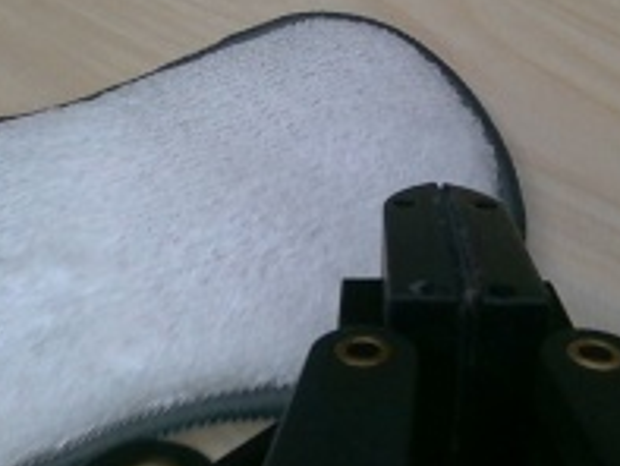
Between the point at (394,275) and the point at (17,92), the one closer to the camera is the point at (394,275).
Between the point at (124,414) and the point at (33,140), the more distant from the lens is the point at (33,140).
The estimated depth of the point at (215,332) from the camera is 13.5 centimeters.
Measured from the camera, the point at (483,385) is 7.6 centimeters away.
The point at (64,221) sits 14.9 centimeters from the camera.
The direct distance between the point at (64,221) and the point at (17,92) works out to 6.1 centimeters.
